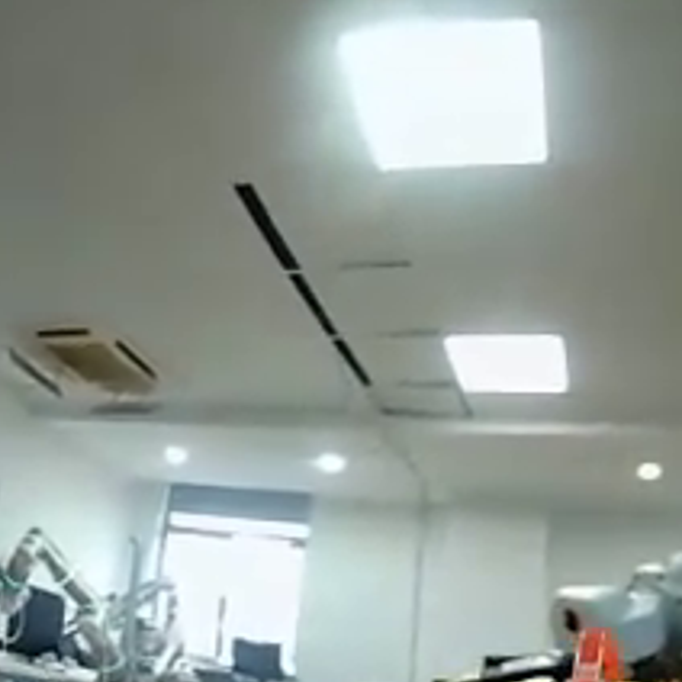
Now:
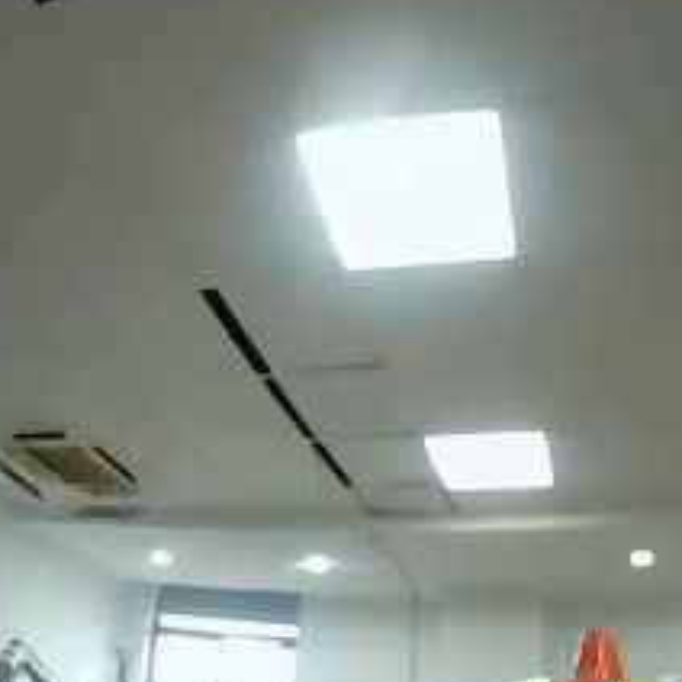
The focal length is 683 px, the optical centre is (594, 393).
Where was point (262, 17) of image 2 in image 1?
out of view
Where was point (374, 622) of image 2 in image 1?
[383, 524]
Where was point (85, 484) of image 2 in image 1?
[105, 380]
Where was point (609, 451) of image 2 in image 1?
[624, 362]
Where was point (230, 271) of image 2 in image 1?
[264, 168]
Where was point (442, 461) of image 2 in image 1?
[460, 363]
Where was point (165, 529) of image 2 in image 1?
[182, 426]
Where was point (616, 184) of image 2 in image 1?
[647, 97]
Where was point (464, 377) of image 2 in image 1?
[488, 279]
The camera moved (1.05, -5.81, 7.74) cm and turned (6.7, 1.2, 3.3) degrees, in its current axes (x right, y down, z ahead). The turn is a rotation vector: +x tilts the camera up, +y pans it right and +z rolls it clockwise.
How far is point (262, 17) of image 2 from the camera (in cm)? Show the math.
Same point in image 1: out of view, so can't triangulate
Estimated depth: about 136.3 cm
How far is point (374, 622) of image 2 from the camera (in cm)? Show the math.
Same point in image 1: (383, 524)
Lens distortion: too large to triangulate
Estimated depth: about 524.6 cm
